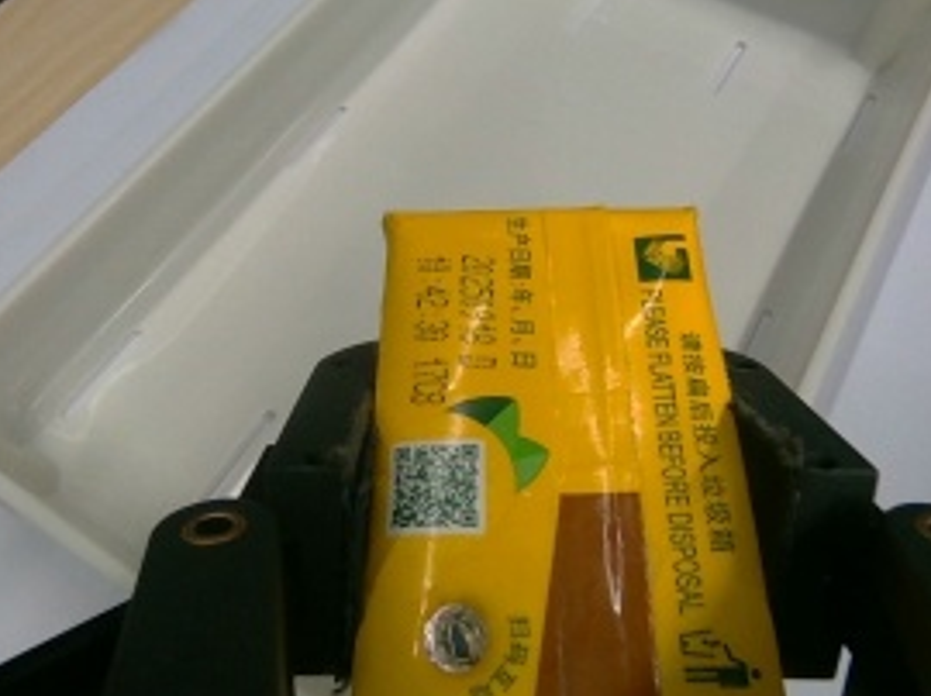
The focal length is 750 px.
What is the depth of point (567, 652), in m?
0.075
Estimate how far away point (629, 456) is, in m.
0.084
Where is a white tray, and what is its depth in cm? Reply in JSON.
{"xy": [715, 74], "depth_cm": 29.6}
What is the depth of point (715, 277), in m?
0.257
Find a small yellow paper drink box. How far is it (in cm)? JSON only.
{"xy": [567, 646], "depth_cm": 7.5}
